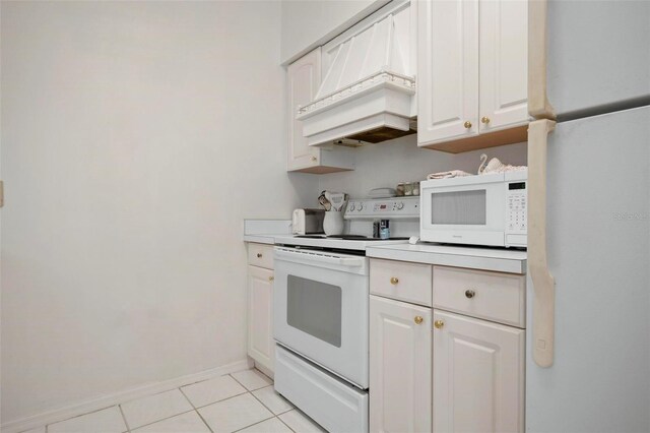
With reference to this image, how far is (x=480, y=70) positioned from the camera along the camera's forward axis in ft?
5.27

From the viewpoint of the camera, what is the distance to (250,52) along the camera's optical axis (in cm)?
266

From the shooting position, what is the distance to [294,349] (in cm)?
206

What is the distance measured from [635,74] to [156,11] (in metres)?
2.44

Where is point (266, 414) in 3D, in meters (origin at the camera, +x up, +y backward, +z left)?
(-1.05, -2.01, 0.31)

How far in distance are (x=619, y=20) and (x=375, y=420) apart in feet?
5.06

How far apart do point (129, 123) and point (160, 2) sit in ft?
2.54

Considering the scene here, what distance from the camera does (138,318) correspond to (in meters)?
2.23

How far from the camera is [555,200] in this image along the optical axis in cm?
83

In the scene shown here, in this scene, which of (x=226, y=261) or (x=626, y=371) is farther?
(x=226, y=261)

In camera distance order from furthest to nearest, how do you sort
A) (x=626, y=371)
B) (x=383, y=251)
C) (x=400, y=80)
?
(x=400, y=80)
(x=383, y=251)
(x=626, y=371)

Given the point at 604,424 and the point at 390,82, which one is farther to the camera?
the point at 390,82

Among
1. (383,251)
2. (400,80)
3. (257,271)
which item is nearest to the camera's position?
(383,251)

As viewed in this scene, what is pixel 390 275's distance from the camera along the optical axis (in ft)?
5.04

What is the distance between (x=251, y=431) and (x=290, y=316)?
58 centimetres

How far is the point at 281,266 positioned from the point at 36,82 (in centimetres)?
159

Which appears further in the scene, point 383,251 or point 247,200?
point 247,200

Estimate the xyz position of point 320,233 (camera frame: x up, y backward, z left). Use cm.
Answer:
(-12, -280, 3)

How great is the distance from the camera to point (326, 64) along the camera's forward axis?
2498 mm

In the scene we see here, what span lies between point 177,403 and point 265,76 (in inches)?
86.3

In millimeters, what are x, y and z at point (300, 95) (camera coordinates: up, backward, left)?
(867, -2693, 178)

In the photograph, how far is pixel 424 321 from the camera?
4.58ft

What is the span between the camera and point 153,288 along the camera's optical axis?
7.50ft
